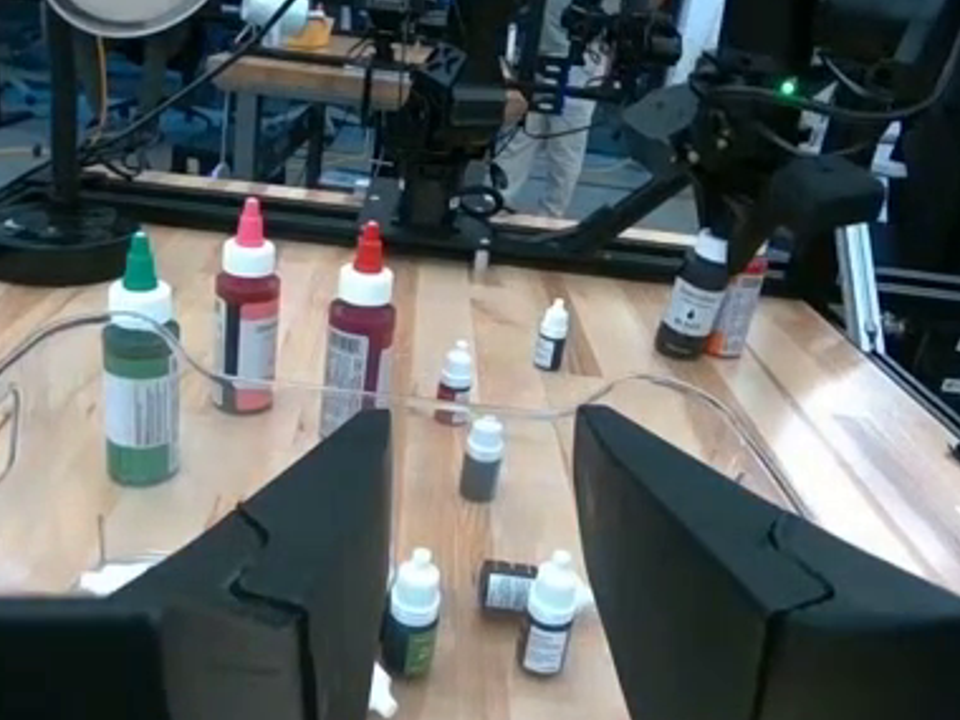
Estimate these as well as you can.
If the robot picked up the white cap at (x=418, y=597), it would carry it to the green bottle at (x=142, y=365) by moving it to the left in the frame.
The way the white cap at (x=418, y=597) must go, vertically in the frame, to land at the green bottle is up.
